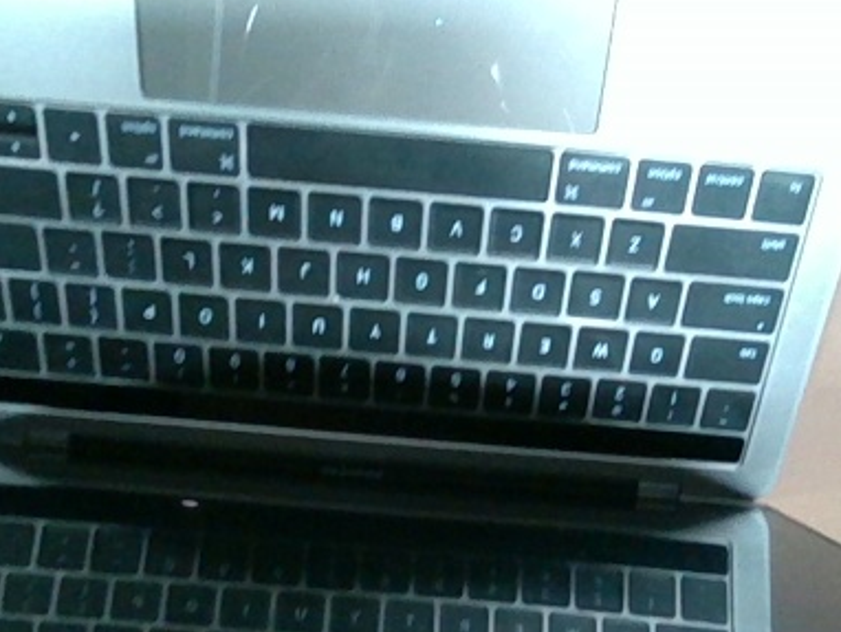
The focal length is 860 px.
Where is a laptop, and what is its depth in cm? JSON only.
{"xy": [410, 199], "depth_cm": 26.2}
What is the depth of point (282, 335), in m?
0.284
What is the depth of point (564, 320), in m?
0.280
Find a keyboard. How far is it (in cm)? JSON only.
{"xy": [150, 265], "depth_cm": 27.4}
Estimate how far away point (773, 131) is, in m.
0.250
